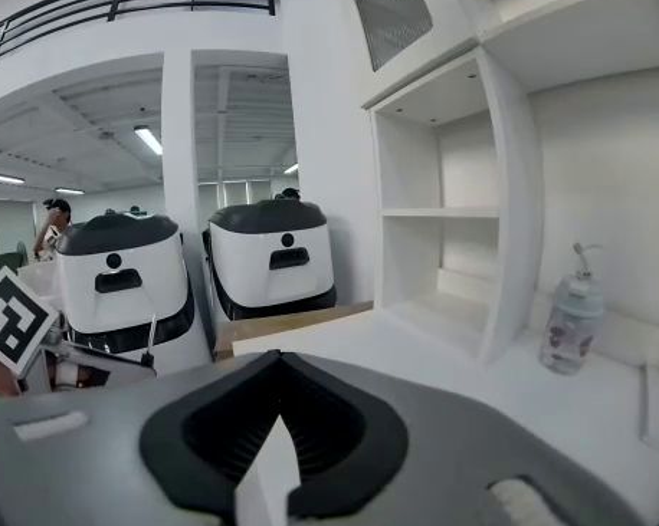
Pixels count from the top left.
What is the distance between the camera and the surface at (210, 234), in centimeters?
Approximately 85.7 centimeters.
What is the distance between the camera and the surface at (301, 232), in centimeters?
Approximately 83.2 centimeters.
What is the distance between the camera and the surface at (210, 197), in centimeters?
Approximately 388.1 centimeters.
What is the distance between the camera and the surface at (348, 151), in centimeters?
Approximately 93.5 centimeters.
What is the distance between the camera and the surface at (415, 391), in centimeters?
Approximately 7.7 centimeters.
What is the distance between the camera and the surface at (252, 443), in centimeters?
Approximately 8.2 centimeters.
